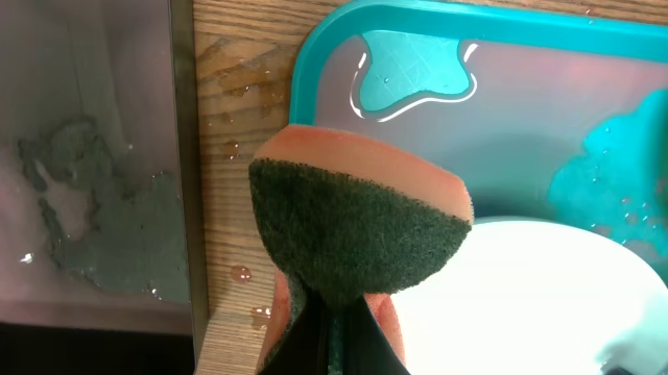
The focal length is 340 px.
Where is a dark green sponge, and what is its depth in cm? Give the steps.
Pixel: (356, 239)
Edge pixels: (319, 292), (367, 180)
Size in the image = √((367 - 319)² + (292 - 180)²) = 122 px
True size ≈ 3.0 cm
Depth = focal length · true size / size in the image = 340 · 3.0 / 122 = 8.4 cm
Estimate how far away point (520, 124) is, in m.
0.205
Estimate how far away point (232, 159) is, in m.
0.218
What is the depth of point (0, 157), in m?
0.220
